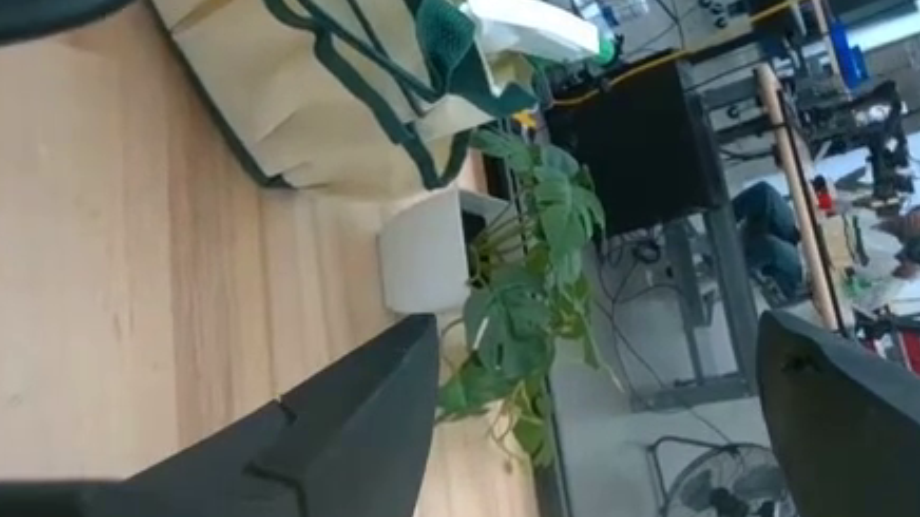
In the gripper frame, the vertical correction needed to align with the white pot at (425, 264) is 10.1 cm down.
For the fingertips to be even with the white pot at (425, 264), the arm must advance 25.5 cm.
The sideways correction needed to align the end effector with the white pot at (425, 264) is 7.4 cm left.
